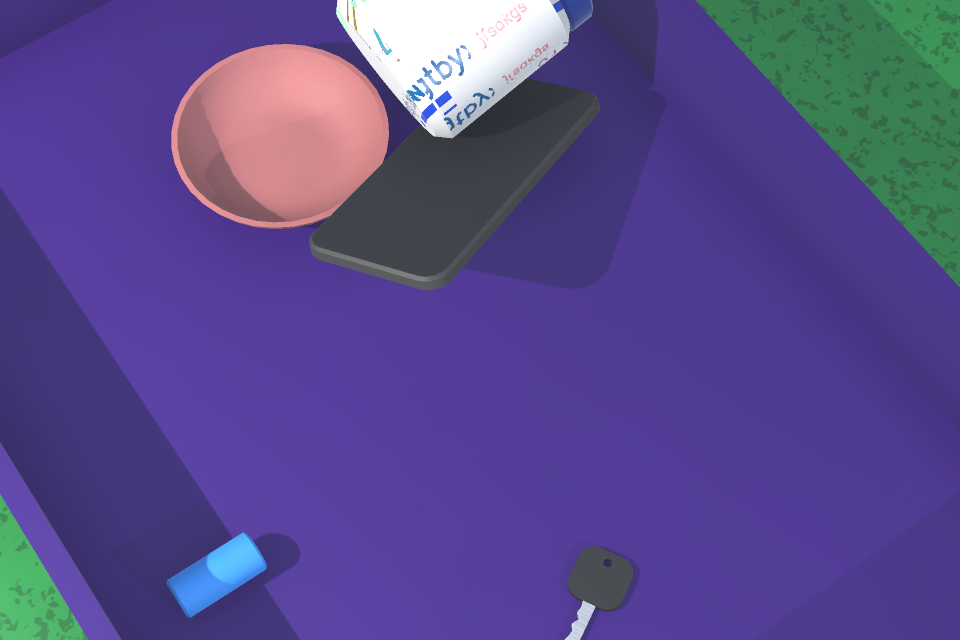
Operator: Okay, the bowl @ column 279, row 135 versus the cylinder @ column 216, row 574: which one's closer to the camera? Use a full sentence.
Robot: Weighing the bowl @ column 279, row 135 against the cylinder @ column 216, row 574 for camera distance, the nearer is the cylinder.
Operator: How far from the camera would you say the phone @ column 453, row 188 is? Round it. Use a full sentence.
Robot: The camera's distance to the phone @ column 453, row 188 comes out to 80 centimeters.
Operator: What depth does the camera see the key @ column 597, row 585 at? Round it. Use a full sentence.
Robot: Relative to the camera, the key @ column 597, row 585 sits at a depth of 76 centimeters.
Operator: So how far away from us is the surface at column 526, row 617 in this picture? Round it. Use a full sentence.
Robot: The camera is separated from the surface at column 526, row 617 by 76 centimeters.
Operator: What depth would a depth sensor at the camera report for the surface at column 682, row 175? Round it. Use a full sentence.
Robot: From the viewpoint of this photo, the surface at column 682, row 175 is 86 centimeters away.
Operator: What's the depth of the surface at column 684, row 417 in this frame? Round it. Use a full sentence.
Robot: The range from the camera to the surface at column 684, row 417 is 80 centimeters.
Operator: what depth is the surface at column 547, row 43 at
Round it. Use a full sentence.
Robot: Looking through the camera, the surface at column 547, row 43 is about 80 centimeters away.
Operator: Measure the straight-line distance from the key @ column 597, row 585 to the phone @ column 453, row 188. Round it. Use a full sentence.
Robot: A string stretched from the key @ column 597, row 585 to the phone @ column 453, row 188 would measure 20 centimeters.
